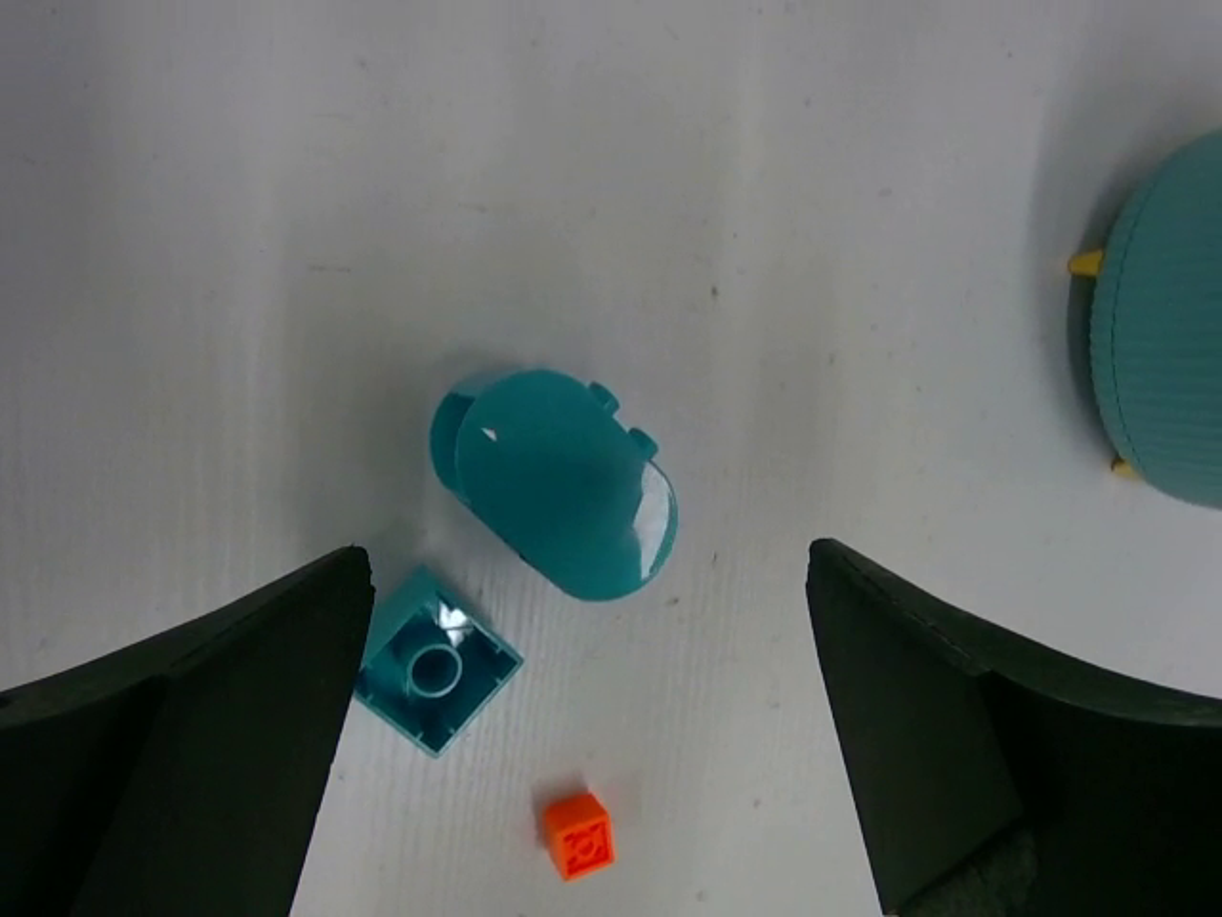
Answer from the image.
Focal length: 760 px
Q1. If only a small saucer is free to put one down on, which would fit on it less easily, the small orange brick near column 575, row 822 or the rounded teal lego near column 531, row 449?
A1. the rounded teal lego

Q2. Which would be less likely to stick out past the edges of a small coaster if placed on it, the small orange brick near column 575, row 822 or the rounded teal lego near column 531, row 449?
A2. the small orange brick

